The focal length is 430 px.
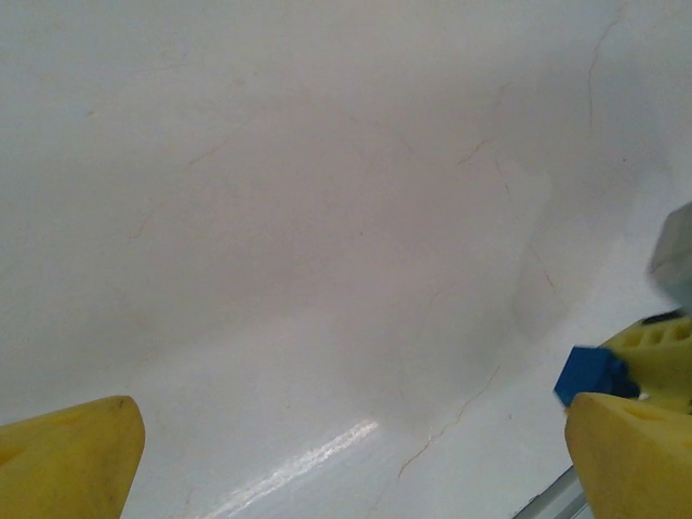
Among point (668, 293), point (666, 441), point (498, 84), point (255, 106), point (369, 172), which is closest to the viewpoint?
point (666, 441)

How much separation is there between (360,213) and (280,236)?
5.0 centimetres

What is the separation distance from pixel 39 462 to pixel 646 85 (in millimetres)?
524

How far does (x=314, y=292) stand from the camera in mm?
219

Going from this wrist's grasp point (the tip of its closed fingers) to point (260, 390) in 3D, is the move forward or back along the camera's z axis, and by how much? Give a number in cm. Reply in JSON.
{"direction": "forward", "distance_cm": 10.6}

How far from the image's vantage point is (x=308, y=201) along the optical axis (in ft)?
0.740

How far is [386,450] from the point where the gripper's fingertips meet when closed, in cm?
14.8

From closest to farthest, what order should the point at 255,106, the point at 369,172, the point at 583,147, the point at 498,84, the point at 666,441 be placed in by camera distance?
the point at 666,441, the point at 255,106, the point at 369,172, the point at 498,84, the point at 583,147

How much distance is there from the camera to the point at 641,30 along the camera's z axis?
1.387 ft

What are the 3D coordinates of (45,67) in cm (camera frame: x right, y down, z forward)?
(-12.8, -8.1, 17.9)

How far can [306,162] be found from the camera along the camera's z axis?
0.229 meters

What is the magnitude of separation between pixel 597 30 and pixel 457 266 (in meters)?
0.293

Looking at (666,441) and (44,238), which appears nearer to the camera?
(666,441)

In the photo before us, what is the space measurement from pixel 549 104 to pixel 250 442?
1.065 feet

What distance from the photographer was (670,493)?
6.5 cm

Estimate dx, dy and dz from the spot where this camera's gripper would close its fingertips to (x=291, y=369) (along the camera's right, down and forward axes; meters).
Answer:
(-0.028, 0.019, 0.114)

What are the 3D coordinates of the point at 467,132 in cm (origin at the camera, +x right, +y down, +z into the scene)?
(8.2, -8.6, 28.8)

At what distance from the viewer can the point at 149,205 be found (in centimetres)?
18.9

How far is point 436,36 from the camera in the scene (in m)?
0.289

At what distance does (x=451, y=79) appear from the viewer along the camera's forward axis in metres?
0.289

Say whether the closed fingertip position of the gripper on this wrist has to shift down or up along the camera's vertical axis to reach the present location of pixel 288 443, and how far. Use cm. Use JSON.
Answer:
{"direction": "down", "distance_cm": 5.3}

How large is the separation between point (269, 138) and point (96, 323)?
0.119 metres

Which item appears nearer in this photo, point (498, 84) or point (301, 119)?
point (301, 119)

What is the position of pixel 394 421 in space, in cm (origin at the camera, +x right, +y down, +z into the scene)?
(2.6, 8.8, 22.9)

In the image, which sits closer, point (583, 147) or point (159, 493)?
point (159, 493)

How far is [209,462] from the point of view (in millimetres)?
184

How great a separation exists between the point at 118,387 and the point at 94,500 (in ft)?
0.346
